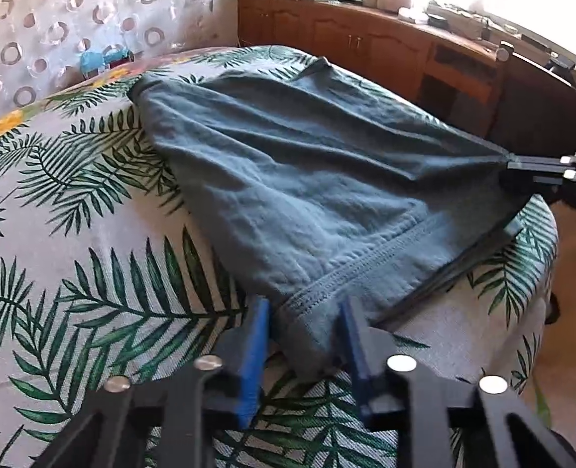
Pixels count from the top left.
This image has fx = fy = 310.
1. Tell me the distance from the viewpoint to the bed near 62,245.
6.5 inches
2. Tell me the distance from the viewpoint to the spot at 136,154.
9.1 inches
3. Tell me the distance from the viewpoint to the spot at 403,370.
2.8 inches
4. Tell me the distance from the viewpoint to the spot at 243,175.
6.7 inches
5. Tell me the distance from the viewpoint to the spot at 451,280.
6.3 inches
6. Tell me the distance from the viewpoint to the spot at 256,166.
7.9 inches
